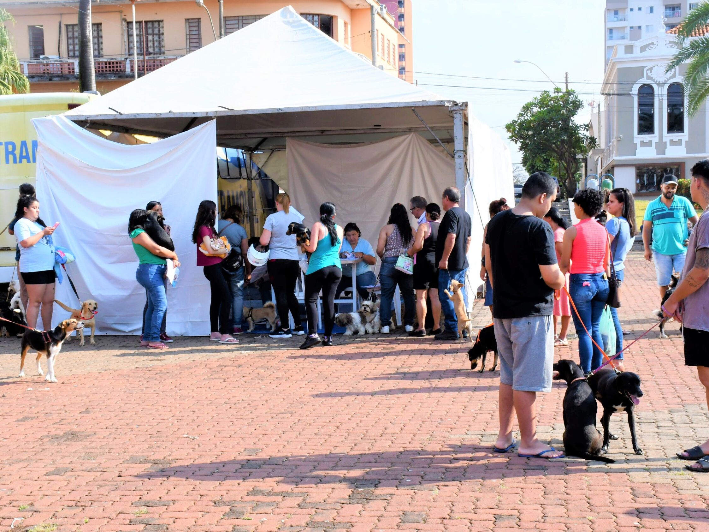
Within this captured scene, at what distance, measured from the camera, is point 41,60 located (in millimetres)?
44412

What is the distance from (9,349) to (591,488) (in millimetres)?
7954

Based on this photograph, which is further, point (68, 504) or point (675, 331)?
point (675, 331)

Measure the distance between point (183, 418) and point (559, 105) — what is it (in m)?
44.4

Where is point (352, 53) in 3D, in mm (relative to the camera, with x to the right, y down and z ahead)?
(-29, -3212, 11453)

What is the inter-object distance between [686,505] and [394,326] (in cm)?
685

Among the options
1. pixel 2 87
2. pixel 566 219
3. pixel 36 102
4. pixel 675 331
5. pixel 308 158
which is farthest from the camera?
pixel 2 87

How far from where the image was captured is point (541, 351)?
4795mm

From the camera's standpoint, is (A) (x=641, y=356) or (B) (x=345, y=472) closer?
(B) (x=345, y=472)

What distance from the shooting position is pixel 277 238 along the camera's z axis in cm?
988

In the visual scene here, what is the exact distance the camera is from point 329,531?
4.00 metres

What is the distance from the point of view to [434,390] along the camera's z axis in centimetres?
714

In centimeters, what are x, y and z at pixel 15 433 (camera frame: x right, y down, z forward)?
(-272, 134, 607)

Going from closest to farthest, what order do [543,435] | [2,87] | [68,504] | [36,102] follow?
[68,504] → [543,435] → [36,102] → [2,87]

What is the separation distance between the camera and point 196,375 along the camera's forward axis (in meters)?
8.10

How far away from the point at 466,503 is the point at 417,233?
561cm

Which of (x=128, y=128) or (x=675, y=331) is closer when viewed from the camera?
(x=675, y=331)

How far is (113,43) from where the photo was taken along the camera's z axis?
44588 mm

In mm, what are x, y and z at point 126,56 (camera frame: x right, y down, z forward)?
(-13403, -12295, 44311)

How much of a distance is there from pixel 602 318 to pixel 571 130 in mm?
42924

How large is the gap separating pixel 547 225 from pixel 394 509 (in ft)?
6.38

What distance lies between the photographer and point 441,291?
31.5ft

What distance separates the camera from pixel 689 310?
4686 millimetres
